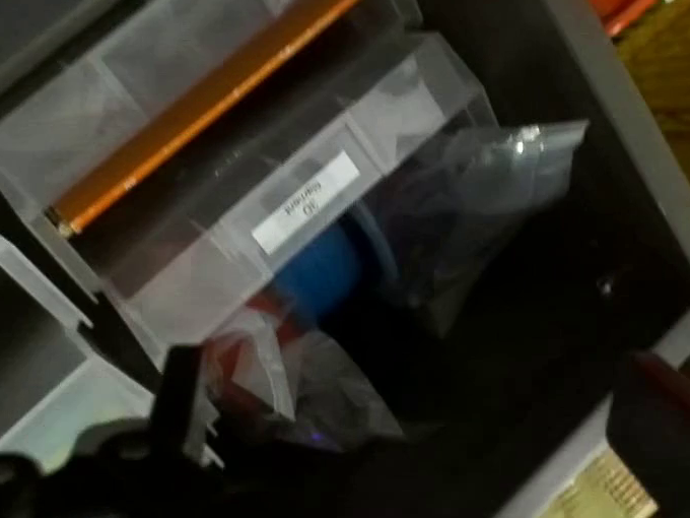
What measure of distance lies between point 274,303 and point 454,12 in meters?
0.215

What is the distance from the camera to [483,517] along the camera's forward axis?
1.482 ft

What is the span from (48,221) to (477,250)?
0.995 ft

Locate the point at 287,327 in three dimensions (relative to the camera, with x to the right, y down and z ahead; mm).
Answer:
(-39, 46, 499)

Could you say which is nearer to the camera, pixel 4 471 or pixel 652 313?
pixel 4 471

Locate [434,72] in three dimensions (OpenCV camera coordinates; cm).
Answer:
(5.7, -12.0, 49.2)

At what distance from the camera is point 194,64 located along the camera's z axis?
1.393 feet

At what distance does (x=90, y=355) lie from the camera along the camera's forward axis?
0.378 metres

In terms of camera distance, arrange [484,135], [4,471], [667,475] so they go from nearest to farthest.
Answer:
[4,471] < [667,475] < [484,135]

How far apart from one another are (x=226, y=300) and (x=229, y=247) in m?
0.033

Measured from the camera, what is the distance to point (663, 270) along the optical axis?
0.509m

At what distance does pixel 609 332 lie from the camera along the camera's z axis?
51.3cm

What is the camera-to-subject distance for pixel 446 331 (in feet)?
1.973

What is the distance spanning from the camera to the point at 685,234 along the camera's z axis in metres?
0.482

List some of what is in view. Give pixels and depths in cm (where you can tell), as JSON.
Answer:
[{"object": "crumpled clear bag", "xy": [506, 168]}, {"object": "orange bar", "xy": [216, 102], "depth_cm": 41.5}, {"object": "white label", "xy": [304, 202], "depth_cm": 46.7}, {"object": "blue spool", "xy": [322, 272], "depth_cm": 56.8}]

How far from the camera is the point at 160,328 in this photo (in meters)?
0.432

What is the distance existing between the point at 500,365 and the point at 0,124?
0.368 m

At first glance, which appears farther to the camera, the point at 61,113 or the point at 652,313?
the point at 652,313
